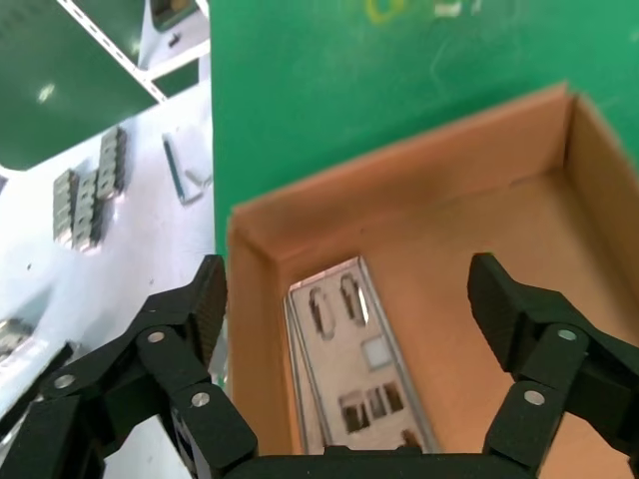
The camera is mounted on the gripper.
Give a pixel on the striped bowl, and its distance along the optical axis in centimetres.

not in view

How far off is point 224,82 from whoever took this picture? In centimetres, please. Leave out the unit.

38.4

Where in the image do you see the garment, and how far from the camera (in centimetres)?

garment not found

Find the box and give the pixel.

531,180

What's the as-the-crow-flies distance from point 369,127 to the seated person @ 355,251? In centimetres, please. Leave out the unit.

not found

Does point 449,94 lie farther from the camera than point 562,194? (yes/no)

yes

